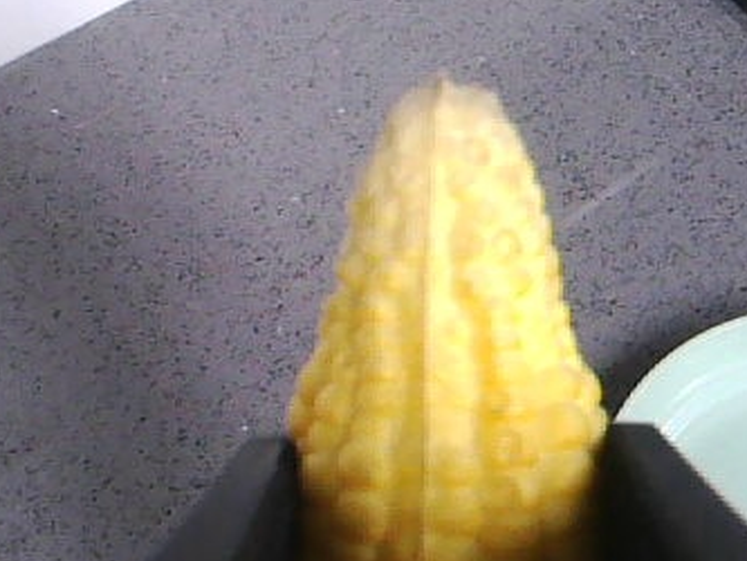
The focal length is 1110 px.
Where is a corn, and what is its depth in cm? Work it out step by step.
Position in the image: (445, 418)
Edges: (297, 446), (595, 446)
Apparent size = 595 - 297 = 298 px
Actual size ≈ 3.0 cm
Distance = focal length * actual size / apparent size = 1110 * 3.0 / 298 = 11.2 cm
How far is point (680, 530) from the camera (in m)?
0.090
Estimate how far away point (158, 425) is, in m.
0.434
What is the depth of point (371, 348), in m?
0.107
